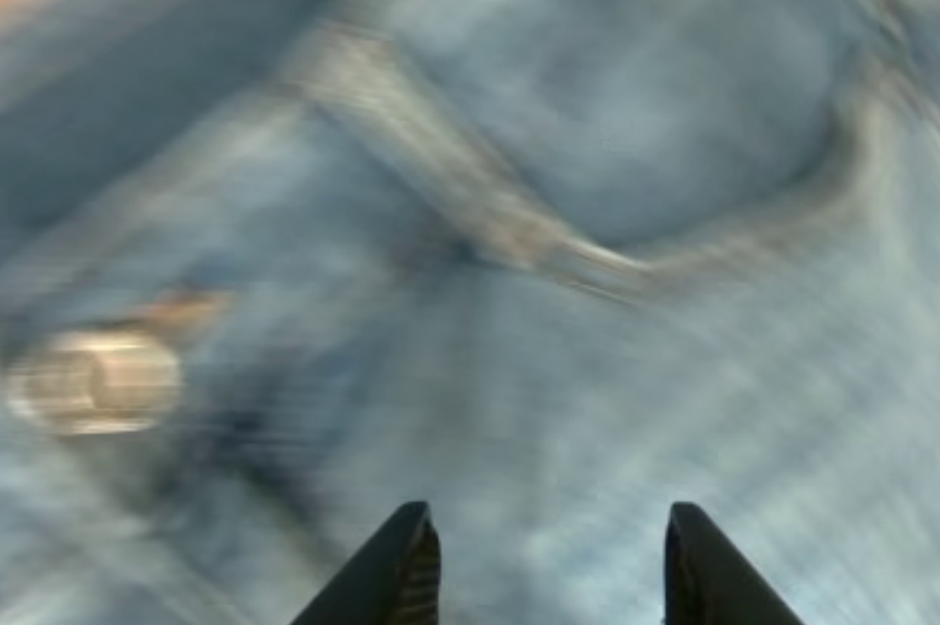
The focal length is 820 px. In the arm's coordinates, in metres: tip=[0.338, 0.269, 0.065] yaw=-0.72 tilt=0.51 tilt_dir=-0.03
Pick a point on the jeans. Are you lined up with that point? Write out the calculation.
Jeans: at (520, 104)
Where the gripper would land: (398, 366)
Error right in the picture ~ 0.026 m
Error up in the picture ~ 0.054 m
Picture right, in the arm's axes = (cos(yaw), sin(yaw)) = (cos(-0.72), sin(-0.72)) = (0.752, -0.659)
Picture up, in the arm's axes = (-sin(yaw), cos(yaw)) = (0.659, 0.752)
Move = error right * picture right + error up * picture up = 0.026 * (0.752, -0.659) + 0.054 * (0.659, 0.752) = (0.055, 0.023) m
Target = tip + move = (0.338, 0.269) + (0.055, 0.023) = (0.393, 0.292) m
Distance to move = sqrt(0.055**2 + 0.023**2) = 0.060 m
Lined up (within 0.02 m)? 0.060 >= 0.02, so no
